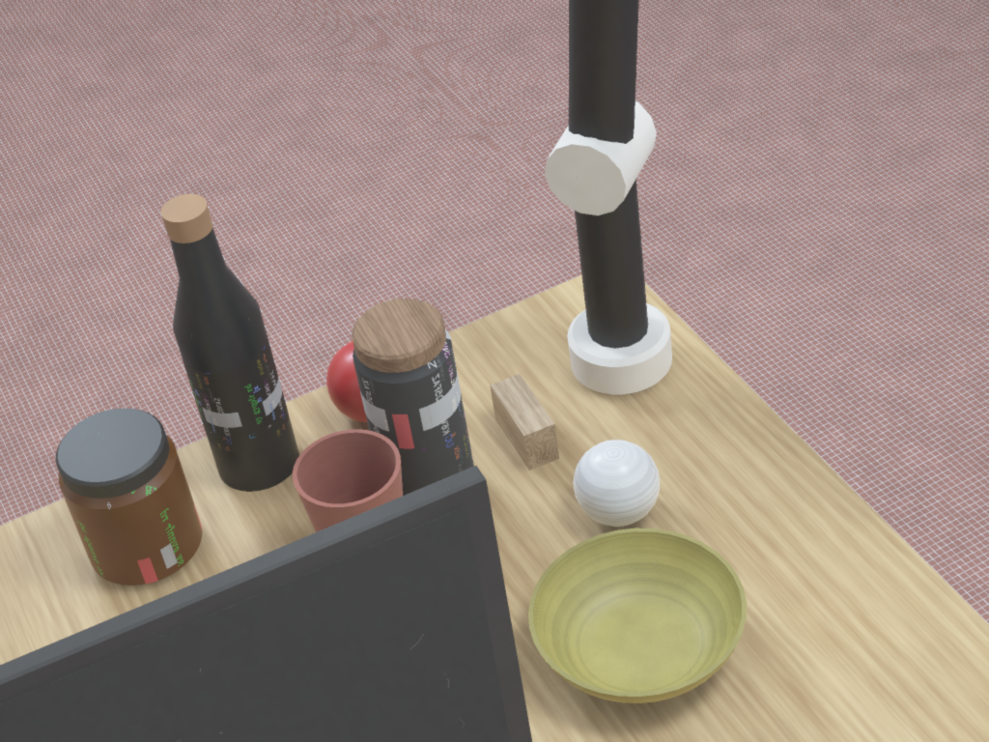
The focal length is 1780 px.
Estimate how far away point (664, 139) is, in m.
2.58
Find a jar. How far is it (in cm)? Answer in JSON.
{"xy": [412, 388], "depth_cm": 114.5}
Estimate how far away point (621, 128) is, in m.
1.16
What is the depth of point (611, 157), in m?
1.16
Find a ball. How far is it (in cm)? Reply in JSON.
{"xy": [616, 483], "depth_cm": 116.6}
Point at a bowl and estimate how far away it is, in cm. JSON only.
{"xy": [637, 614], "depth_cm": 114.1}
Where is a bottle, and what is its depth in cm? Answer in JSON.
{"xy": [227, 356], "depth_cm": 118.9}
